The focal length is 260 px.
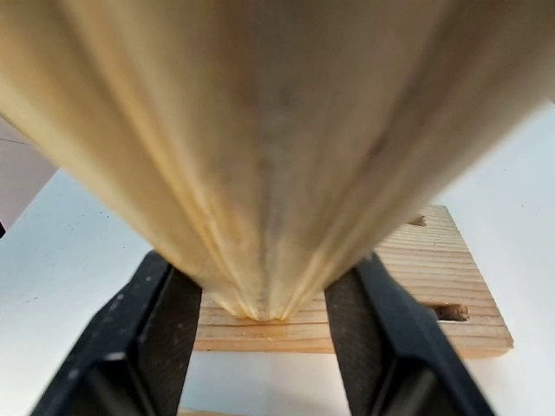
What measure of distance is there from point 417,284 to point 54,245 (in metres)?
0.237

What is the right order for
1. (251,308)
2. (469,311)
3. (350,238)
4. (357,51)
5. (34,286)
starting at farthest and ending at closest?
(34,286)
(469,311)
(251,308)
(350,238)
(357,51)

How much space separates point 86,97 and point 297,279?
0.188ft

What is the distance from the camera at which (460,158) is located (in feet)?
0.182

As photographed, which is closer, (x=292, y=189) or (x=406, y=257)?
(x=292, y=189)

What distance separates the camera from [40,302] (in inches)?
6.61

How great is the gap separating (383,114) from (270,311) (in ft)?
0.225

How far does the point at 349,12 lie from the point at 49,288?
0.729 feet

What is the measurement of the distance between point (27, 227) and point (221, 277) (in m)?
0.214

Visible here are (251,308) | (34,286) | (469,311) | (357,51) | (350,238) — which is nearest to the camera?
(357,51)

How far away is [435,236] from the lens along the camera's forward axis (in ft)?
0.451

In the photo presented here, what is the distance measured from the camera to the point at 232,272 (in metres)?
0.067

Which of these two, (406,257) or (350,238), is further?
(406,257)

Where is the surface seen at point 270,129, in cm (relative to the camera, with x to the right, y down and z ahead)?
(0.0, -1.6, 4.5)

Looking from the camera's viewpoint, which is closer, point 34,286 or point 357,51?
point 357,51

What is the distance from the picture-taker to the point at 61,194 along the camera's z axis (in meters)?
0.217

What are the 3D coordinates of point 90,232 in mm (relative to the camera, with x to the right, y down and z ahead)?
(-139, 8, 201)

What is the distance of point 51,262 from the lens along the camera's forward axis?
18.5cm

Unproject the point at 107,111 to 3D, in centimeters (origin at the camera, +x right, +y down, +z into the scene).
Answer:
(-2.9, -2.0, 4.7)

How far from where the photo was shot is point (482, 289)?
130 mm

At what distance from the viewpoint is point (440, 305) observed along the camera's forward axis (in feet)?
0.394

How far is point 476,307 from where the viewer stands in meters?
0.118

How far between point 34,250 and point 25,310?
1.80 inches
